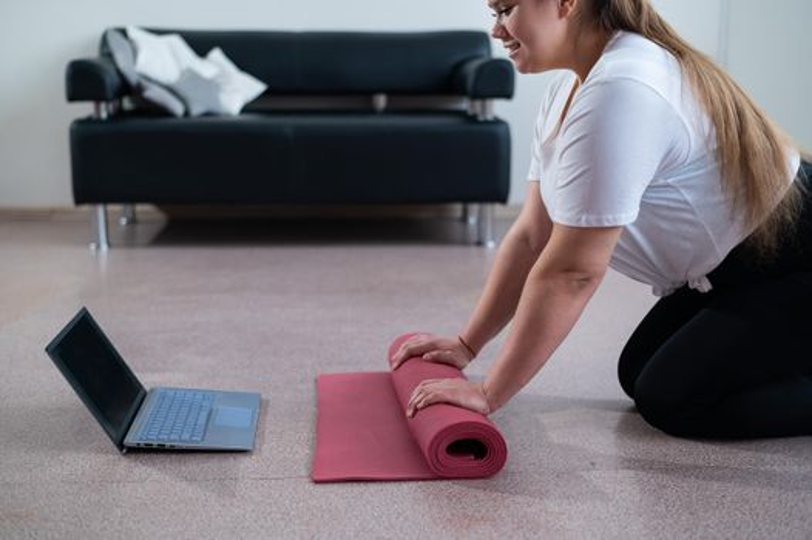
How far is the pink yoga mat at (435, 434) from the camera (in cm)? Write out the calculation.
Endpoints: (313, 446), (506, 442)
Real size: about 32.3 cm
Size in the image = sqrt((506 - 313)^2 + (446 - 442)^2) = 193 px
Focal length: about 1020 px
Depth = focal length * real size / size in the image = 1020 * 32.3 / 193 = 170.7 cm
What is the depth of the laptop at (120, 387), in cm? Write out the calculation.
Endpoints: (45, 347), (252, 450)
Real size: about 41.6 cm
Size in the image = sqrt((252 - 45)^2 + (450 - 347)^2) = 231 px
Depth = focal length * real size / size in the image = 1020 * 41.6 / 231 = 183.7 cm
